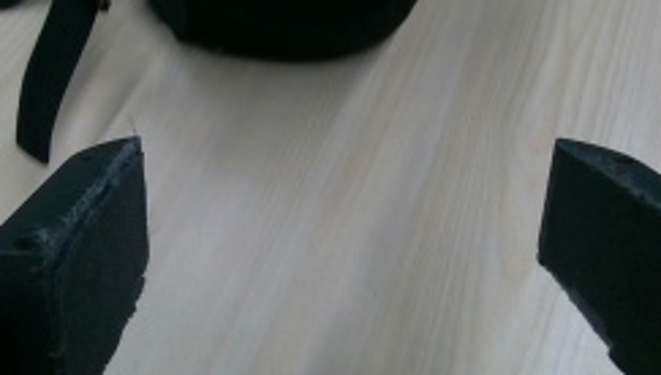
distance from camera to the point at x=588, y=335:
190 mm
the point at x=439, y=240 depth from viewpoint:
206 mm
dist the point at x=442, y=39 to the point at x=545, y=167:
70 mm
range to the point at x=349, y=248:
205 mm
